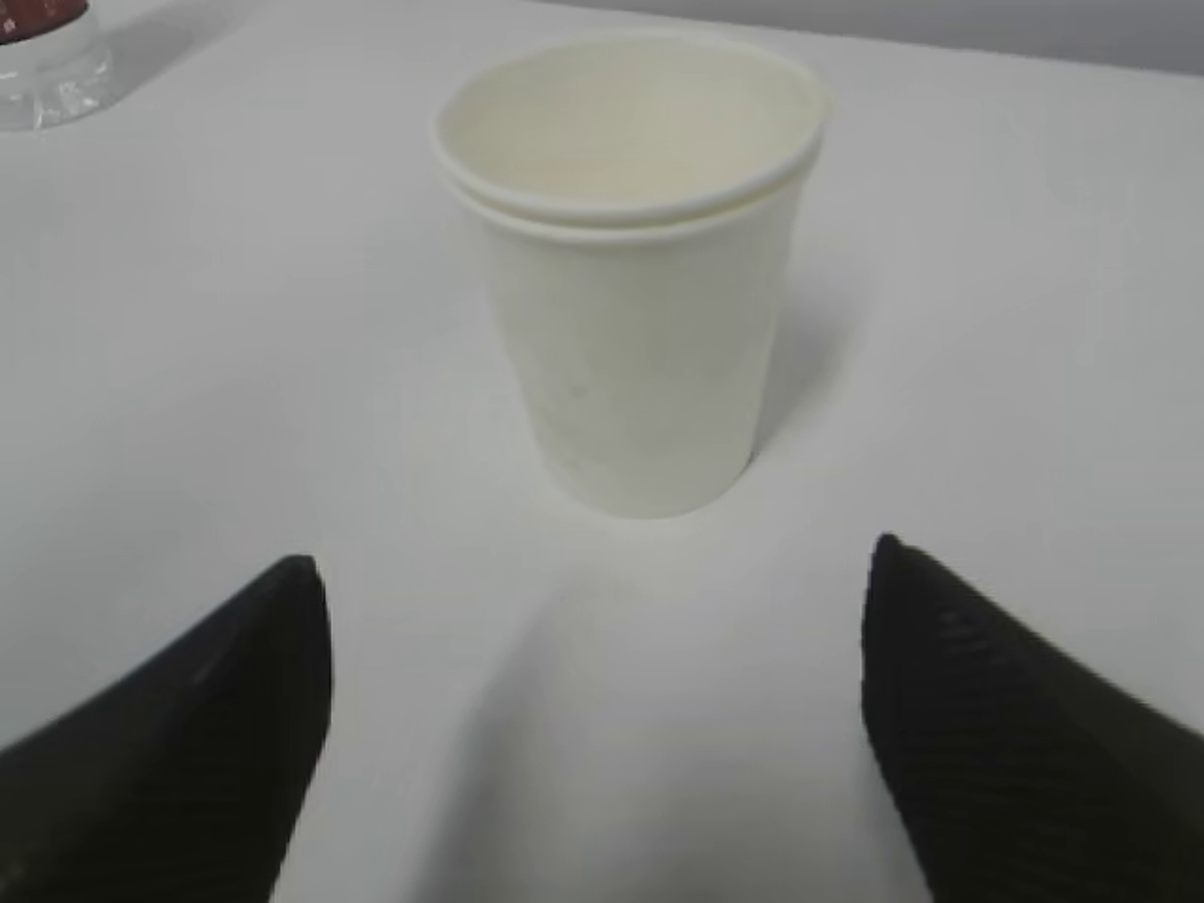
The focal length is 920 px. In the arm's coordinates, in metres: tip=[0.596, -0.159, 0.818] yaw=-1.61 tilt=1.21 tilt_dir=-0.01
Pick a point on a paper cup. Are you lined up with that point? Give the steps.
Paper cup: pixel (634, 264)
Going straight down, the gripper lands at: (615, 808)
Offset right in the image ≈ 0.008 m
Offset up in the image ≈ 0.065 m
Image right, in the arm's axes = (cos(yaw), sin(yaw)) = (cos(-1.61), sin(-1.61)) = (-0.039, -0.999)
Image up, in the arm's axes = (-sin(yaw), cos(yaw)) = (0.999, -0.039)
Move = offset right × image right + offset up × image up = 0.008 × (-0.039, -0.999) + 0.065 × (0.999, -0.039) = (0.065, -0.011) m
Target = tip + move = (0.596, -0.159) + (0.065, -0.011) = (0.661, -0.170) m
Distance to move = √(0.065² + (-0.011)²) = 0.066 m
Lined up (within 0.02 m)? 0.066 ≥ 0.02, so no
